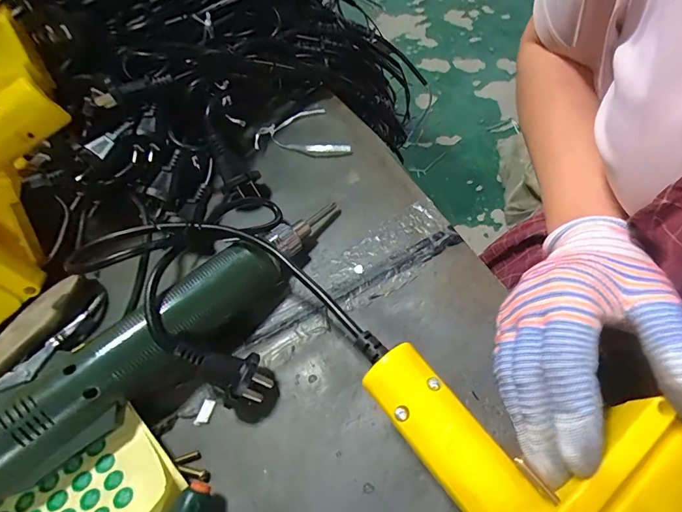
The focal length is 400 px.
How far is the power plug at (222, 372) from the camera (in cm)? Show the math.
Edge pixels: (179, 346), (276, 385)
Physical span ≈ 6.1 cm
Apparent span = √((276 - 179)² + (385 - 346)²) = 105 px
Distance from the camera = focal length · physical span / apparent span = 400 · 6.1 / 105 = 23.2 cm
